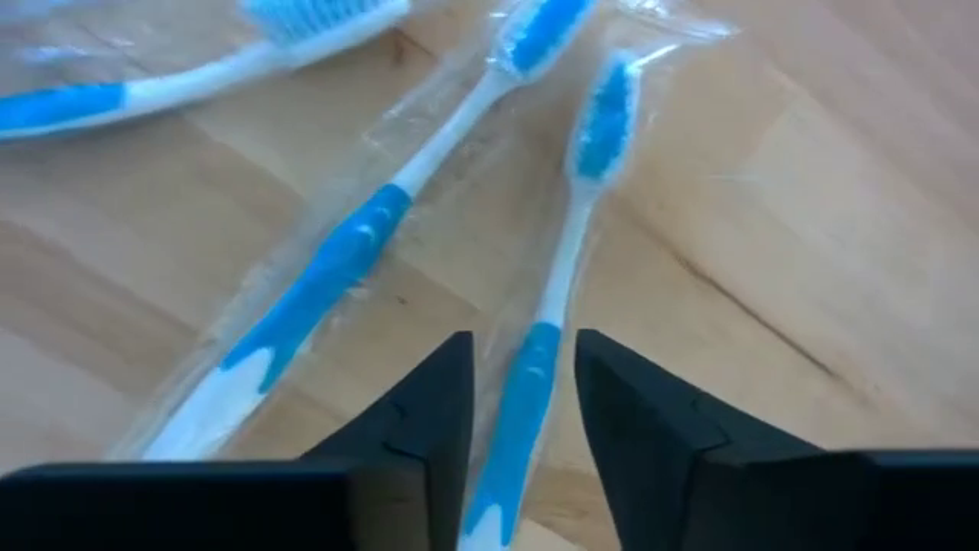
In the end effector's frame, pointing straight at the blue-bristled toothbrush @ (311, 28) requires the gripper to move up.
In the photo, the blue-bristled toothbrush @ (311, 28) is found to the left of the gripper.
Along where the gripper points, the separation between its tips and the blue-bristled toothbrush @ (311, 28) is 1.3 inches.
